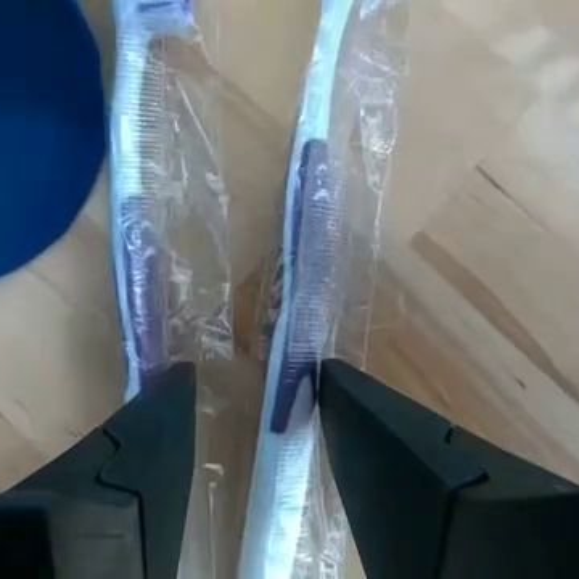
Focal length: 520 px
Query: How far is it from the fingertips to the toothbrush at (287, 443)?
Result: 1.4 cm
